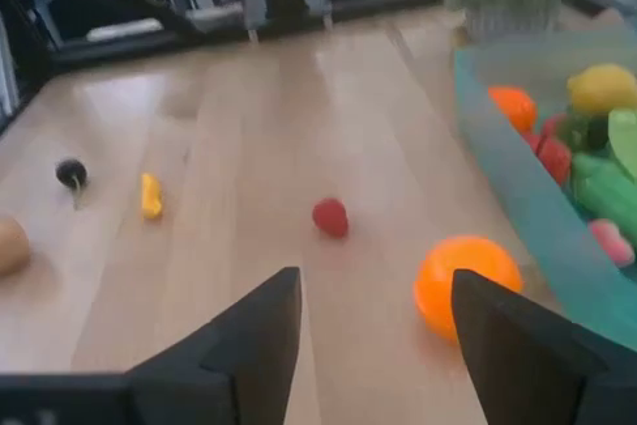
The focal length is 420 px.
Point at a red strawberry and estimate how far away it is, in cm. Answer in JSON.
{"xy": [329, 211], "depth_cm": 29.1}
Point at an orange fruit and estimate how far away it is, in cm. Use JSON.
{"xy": [517, 106], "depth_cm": 32.1}
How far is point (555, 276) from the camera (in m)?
0.23
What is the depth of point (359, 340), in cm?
23.6
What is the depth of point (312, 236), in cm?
30.1
